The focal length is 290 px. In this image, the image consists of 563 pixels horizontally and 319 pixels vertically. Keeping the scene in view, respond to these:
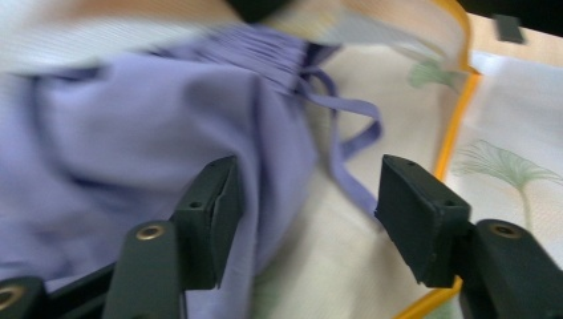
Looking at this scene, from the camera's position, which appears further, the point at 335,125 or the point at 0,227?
the point at 335,125

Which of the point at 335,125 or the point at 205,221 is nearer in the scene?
the point at 205,221

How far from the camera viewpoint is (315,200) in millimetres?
158

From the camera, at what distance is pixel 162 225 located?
0.215 ft

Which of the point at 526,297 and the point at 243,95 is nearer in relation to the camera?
the point at 526,297

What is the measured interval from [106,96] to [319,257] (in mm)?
111

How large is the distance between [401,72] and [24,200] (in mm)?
225

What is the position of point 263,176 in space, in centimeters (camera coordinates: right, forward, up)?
(-0.7, 10.6, -0.6)

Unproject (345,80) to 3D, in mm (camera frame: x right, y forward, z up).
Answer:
(47, 210, 58)

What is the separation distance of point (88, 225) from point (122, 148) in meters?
0.032

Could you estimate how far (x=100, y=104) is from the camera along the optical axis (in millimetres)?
91

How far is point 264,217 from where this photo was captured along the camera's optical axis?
0.356 ft

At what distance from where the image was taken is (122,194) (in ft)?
0.337

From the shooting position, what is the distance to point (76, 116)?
91 millimetres

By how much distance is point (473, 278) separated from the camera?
2.57 inches

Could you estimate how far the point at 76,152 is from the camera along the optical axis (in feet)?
0.309

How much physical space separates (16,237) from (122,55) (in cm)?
7.4

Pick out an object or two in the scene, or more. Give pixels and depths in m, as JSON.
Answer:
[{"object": "purple cloth", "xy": [133, 120], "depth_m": 0.091}]
